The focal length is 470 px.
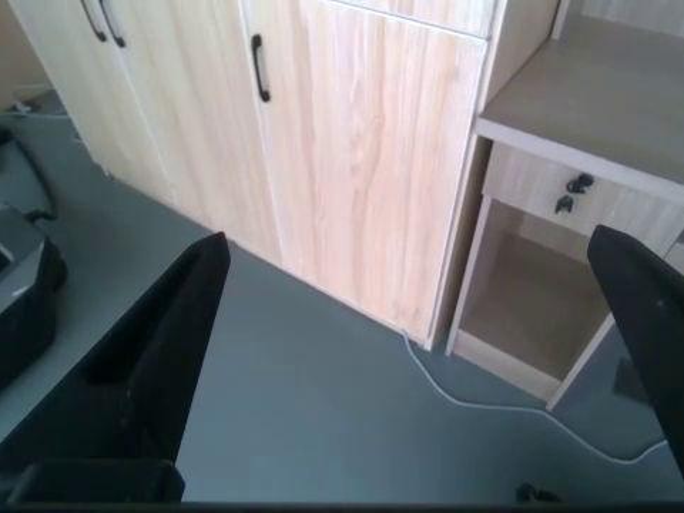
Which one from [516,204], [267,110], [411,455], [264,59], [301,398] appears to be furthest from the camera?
[301,398]

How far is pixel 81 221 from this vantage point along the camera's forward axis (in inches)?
56.18

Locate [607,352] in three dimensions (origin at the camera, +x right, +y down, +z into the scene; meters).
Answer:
(0.635, 0.231, 1.082)

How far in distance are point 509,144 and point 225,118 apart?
582 mm

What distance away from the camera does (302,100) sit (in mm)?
813

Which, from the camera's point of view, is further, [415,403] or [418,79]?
[415,403]

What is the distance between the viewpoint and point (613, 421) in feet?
3.234

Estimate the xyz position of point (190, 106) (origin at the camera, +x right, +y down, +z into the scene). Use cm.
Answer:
(-32.2, -31.8, 101.1)

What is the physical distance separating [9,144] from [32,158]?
139 millimetres

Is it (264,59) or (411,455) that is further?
(411,455)

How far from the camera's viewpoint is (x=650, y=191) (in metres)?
0.578

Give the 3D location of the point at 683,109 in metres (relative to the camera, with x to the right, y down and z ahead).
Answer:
(0.495, -0.214, 0.658)

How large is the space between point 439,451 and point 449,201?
0.542 meters

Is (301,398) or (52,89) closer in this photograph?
(301,398)

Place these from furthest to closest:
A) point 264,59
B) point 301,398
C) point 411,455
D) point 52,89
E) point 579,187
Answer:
point 52,89 → point 301,398 → point 411,455 → point 264,59 → point 579,187

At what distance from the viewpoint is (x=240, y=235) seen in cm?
123.9

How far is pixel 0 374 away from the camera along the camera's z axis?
108.6 cm

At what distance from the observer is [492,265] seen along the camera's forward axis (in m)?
1.065

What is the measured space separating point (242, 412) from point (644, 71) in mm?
1008

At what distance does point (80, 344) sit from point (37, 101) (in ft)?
3.729

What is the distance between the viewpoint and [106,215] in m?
1.434

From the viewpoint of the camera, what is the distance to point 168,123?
1.099 m

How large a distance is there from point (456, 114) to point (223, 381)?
0.792m
